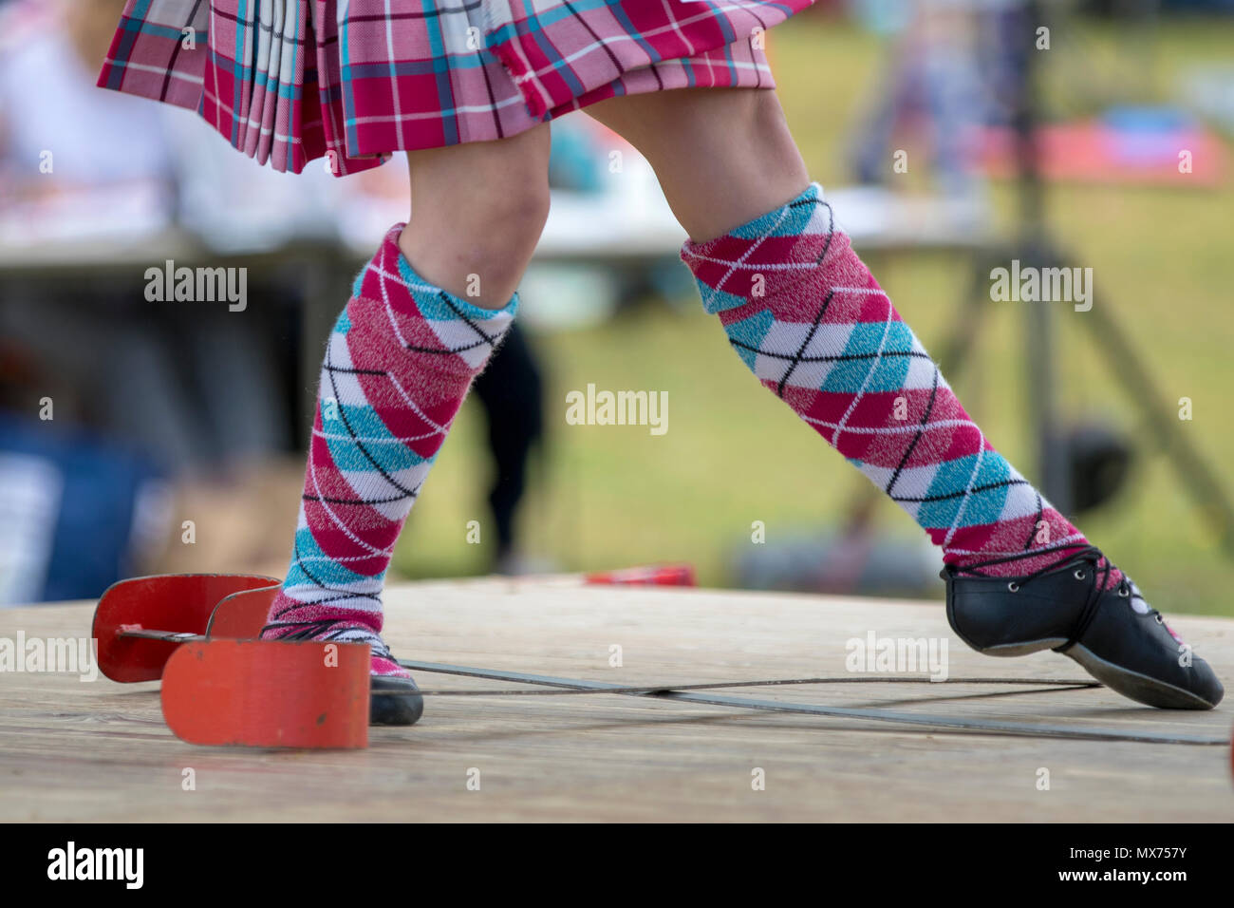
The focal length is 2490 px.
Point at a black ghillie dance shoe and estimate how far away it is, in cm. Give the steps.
Position in the image: (1081, 628)
Edge pixels: (943, 576), (1220, 682)
Span in the image = sqrt((1220 - 943)**2 + (682 - 576)**2) = 297 px
Real span ~ 21.9 cm
Distance = focal length * real span / span in the image = 2490 * 21.9 / 297 = 183.6 cm
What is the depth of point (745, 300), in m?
1.85
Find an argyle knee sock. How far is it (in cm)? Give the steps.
Position in the image: (378, 443)
Edge pixels: (315, 639), (400, 224)
Span in the image = sqrt((400 - 315)**2 + (639 - 224)**2) = 424 px
Real span ~ 30.4 cm
Distance = focal length * real span / span in the image = 2490 * 30.4 / 424 = 178.5 cm
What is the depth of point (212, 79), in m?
1.87
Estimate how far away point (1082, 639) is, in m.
1.85
